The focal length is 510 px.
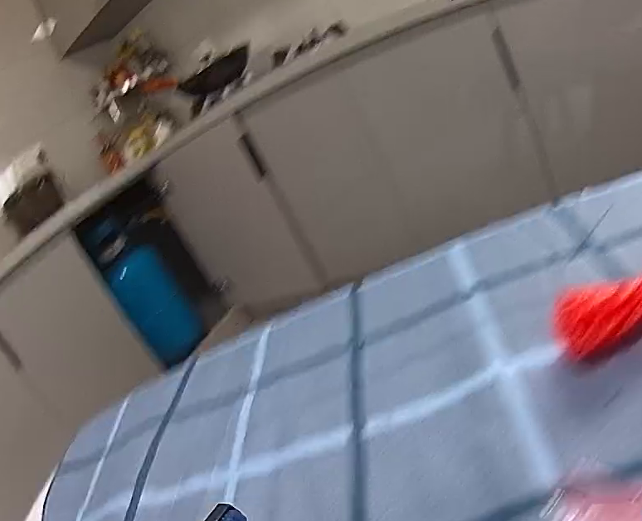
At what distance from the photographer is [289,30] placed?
6.360 ft

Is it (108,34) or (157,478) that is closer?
(157,478)

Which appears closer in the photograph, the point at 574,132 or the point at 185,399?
the point at 185,399

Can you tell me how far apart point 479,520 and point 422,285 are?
26.3 centimetres

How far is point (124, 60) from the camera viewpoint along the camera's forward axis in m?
2.191

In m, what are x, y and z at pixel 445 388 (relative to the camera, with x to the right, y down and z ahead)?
(0.080, 0.083, 0.316)

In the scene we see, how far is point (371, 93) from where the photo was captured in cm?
132.6

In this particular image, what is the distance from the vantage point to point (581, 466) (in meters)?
0.208

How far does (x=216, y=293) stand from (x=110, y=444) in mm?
1562

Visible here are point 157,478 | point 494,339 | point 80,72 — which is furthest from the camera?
point 80,72

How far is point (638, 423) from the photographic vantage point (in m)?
0.212

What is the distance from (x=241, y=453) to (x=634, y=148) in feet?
3.729

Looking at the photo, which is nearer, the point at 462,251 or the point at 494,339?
the point at 494,339

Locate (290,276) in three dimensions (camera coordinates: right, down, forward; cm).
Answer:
(-10.7, 5.3, 182.1)

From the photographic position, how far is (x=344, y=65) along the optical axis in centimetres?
131.9

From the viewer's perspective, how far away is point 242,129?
1581mm

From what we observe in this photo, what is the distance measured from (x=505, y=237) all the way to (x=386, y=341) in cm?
15.5

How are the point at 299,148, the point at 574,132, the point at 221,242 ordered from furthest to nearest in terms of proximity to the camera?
1. the point at 221,242
2. the point at 299,148
3. the point at 574,132

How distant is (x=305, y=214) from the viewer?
1.649 meters

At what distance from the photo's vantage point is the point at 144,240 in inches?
76.72

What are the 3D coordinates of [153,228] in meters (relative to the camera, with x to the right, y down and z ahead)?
(-0.672, -0.148, 1.975)

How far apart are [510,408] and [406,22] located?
3.719 ft

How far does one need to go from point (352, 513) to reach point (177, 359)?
67.89 inches
